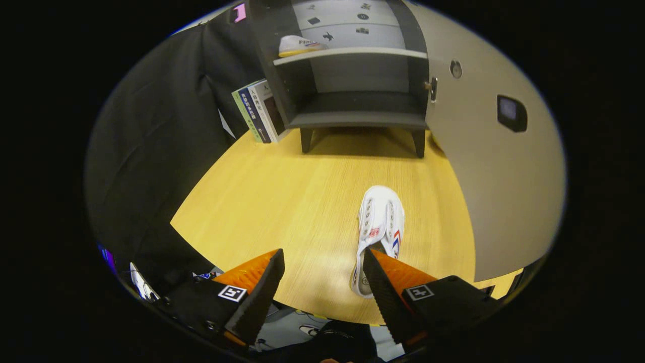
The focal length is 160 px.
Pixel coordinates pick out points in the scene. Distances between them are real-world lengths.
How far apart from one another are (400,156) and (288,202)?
0.880ft

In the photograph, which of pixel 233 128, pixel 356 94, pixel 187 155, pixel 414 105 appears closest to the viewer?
pixel 414 105

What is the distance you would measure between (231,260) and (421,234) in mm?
337

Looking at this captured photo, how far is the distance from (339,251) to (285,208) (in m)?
0.137

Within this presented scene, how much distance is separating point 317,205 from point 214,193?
1.007ft

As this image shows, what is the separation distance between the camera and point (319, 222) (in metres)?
0.273

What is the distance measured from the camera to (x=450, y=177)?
274mm

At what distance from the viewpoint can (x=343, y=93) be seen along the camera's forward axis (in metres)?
0.423

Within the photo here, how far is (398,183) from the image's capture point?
295mm

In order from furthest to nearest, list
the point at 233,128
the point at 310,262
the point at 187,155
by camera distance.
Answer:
the point at 233,128, the point at 187,155, the point at 310,262

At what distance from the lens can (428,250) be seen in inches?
7.85

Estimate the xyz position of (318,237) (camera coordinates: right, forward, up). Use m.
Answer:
(-0.014, 0.254, -0.091)

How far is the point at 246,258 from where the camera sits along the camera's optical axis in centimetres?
24.7

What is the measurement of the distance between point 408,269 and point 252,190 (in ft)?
1.158

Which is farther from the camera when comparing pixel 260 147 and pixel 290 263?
pixel 260 147

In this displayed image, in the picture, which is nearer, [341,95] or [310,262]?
[310,262]

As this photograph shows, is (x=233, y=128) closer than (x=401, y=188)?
No

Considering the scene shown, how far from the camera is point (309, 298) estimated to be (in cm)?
19.0

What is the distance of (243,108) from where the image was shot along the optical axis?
37.9cm

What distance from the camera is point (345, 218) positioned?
0.269 metres

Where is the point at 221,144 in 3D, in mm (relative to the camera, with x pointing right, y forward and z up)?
(-589, 767, 279)

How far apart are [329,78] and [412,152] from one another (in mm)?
362

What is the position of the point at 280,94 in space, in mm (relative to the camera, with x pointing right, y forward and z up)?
(-91, 270, 215)
